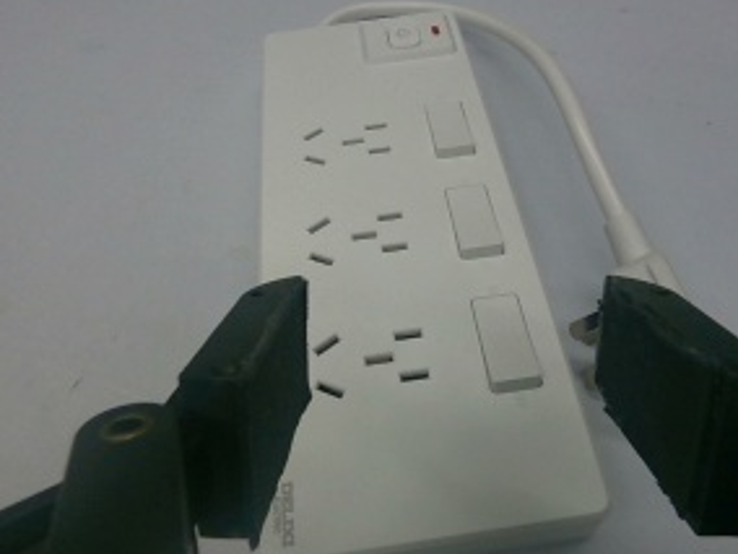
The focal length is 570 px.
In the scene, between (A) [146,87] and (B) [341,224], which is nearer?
(B) [341,224]

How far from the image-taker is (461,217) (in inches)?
7.15

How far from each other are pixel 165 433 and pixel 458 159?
0.153m

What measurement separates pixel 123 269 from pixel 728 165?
0.239 metres

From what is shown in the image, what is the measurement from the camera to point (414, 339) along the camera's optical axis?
16.1 cm

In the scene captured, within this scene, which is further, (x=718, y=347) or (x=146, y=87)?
(x=146, y=87)

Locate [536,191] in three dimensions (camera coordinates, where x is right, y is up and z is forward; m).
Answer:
(0.066, 0.034, 0.218)

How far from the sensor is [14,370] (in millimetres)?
198

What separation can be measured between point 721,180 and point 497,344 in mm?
129

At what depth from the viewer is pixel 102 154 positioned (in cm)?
25.5

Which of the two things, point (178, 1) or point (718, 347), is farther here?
point (178, 1)

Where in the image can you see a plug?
[591, 329]

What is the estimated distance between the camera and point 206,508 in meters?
0.075

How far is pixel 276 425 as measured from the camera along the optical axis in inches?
3.25

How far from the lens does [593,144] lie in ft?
0.606

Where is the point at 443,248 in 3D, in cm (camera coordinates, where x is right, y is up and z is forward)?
(2.4, 0.9, 17.7)

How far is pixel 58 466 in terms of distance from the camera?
178mm

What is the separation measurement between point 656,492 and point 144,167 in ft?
0.746
